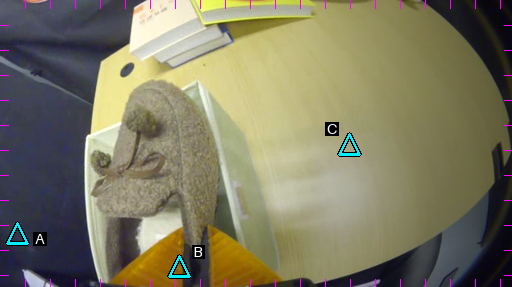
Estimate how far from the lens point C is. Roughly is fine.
0.34m
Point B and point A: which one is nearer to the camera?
Point B
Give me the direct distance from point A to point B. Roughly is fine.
0.96m
